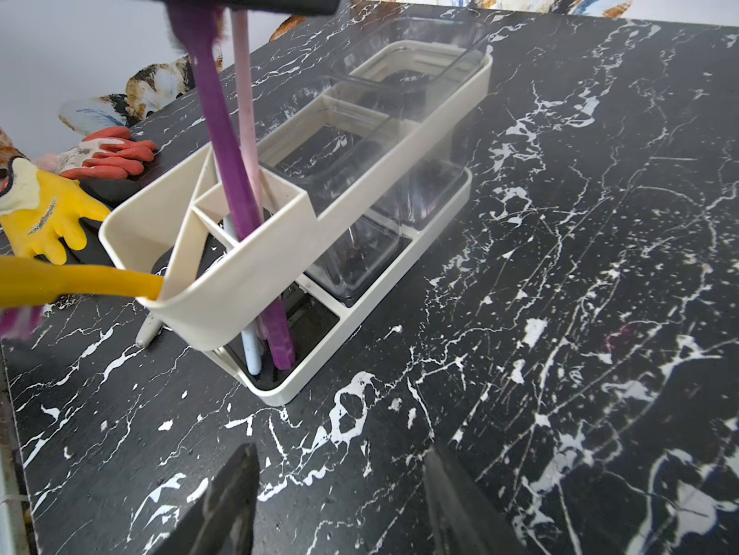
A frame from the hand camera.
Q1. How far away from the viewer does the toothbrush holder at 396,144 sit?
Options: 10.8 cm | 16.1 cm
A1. 16.1 cm

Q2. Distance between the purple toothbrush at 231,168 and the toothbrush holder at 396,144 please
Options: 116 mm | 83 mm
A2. 83 mm

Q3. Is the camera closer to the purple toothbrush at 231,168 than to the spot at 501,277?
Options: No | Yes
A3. Yes

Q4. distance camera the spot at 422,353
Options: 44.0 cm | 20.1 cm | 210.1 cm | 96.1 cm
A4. 20.1 cm

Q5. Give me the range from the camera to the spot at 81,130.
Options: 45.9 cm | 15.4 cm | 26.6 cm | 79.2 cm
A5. 45.9 cm

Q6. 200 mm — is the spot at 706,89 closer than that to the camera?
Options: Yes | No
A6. No

